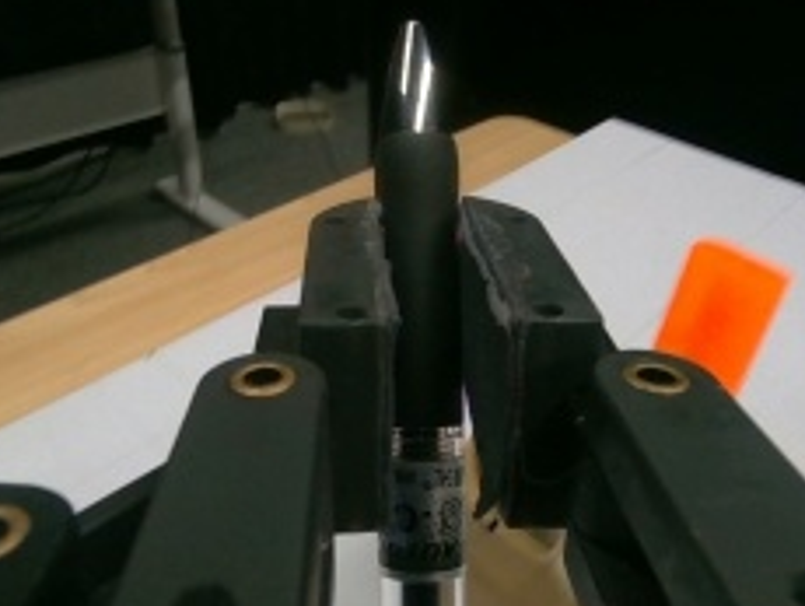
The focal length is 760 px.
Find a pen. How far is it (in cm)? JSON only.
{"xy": [418, 169], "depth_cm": 10.7}
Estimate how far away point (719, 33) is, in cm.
82.4
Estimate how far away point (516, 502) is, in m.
0.087
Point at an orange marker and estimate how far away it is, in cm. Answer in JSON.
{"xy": [729, 285], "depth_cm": 18.7}
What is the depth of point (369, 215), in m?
0.112
